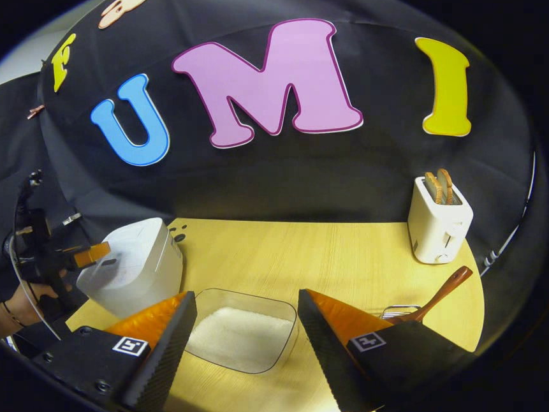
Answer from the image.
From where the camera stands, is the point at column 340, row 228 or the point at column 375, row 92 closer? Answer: point at column 375, row 92
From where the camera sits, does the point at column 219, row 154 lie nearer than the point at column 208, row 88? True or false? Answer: False.
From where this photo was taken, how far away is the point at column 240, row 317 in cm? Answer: 39.5
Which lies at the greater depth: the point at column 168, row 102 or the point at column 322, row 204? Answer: point at column 322, row 204
